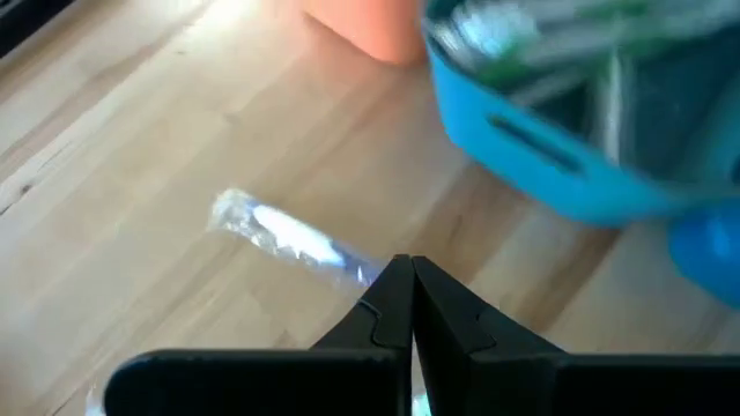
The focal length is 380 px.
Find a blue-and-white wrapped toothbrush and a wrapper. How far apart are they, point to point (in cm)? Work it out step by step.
Blue-and-white wrapped toothbrush: pixel (283, 236), depth ≈ 21.5 cm
Wrapper: pixel (355, 269), depth ≈ 20.6 cm
Gap in the image plane ≈ 4.5 cm
Depth gap = 21.5 - 20.6 = 0.9 cm
Straight-line distance = √(gap in the image plane² + depth gap²) = √(4.5² + 0.9²) = 4.6 cm
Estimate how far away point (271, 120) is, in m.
0.239
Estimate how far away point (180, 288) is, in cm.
21.0
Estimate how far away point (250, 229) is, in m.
0.218
